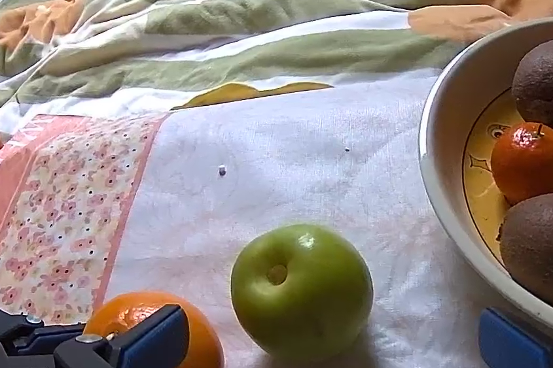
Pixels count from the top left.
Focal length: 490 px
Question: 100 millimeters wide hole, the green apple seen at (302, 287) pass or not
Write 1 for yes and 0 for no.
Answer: 1

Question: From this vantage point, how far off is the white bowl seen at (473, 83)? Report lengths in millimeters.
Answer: 241 millimeters

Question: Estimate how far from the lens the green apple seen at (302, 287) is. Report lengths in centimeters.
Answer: 16.4 centimeters

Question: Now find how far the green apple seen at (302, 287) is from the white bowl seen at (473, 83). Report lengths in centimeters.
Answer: 14.5 centimeters

